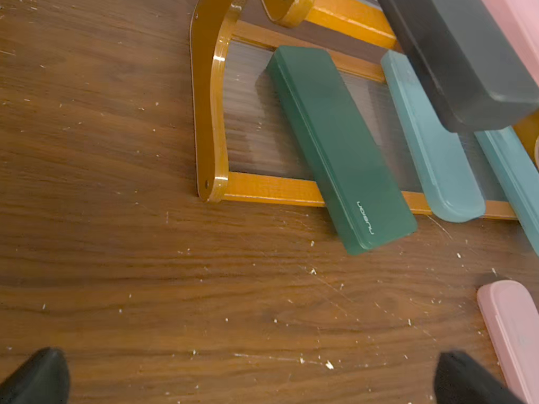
how far forward along the gripper's axis is the teal case at pixel (370, 212) relative to the finger tips
Report lengths in centimeters.
Answer: roughly 18 centimeters
Determine whether the teal case at pixel (370, 212) is positioned to the right of the gripper in the frame.
Answer: yes
